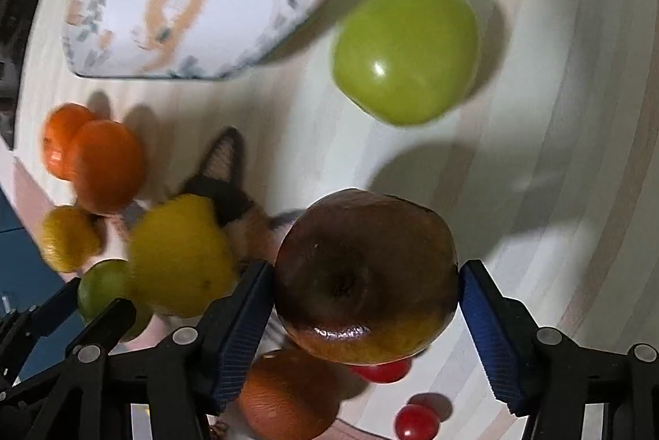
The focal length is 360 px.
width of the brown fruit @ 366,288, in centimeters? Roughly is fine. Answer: 6 cm wide.
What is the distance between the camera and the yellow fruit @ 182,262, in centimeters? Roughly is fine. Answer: The yellow fruit @ 182,262 sits about 15 cm away.
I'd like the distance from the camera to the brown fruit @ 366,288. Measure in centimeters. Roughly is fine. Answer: Somewhere near 9 cm.
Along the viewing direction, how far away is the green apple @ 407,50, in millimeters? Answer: The green apple @ 407,50 sits about 104 mm away.
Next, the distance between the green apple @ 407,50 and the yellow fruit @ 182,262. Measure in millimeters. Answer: Estimated: 134 mm.
